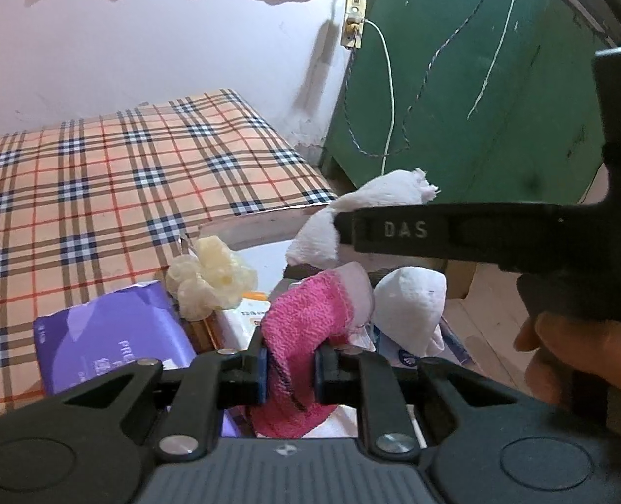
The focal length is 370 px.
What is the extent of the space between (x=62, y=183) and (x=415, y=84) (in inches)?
32.19

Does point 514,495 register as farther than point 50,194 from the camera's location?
No

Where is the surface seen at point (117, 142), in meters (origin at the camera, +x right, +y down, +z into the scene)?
(-0.264, -0.153, 0.444)

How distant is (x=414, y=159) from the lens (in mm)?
901

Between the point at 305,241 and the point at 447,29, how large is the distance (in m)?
0.786

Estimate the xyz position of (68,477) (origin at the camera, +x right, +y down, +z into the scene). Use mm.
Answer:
(-40, 38, 43)

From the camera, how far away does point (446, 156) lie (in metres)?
0.804

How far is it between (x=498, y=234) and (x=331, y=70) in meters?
1.160

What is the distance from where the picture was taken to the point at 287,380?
4.81 inches

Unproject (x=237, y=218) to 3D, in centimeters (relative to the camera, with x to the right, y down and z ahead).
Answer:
(-7.1, -3.3, 35.2)

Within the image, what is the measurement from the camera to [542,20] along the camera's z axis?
505mm

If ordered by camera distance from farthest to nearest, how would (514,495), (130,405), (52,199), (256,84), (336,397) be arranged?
(256,84) > (52,199) > (336,397) > (130,405) > (514,495)

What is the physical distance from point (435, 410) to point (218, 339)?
0.695ft

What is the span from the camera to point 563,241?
0.094m

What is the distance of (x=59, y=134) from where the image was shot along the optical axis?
42.6 cm

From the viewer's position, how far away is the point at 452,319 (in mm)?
1000

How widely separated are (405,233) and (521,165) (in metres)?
0.855

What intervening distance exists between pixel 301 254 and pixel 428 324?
0.437ft

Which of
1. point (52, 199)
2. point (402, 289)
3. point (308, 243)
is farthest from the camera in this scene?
point (52, 199)

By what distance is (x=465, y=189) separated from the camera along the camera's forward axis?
2.550ft

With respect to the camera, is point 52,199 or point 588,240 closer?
point 588,240

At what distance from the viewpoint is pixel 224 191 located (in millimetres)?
425
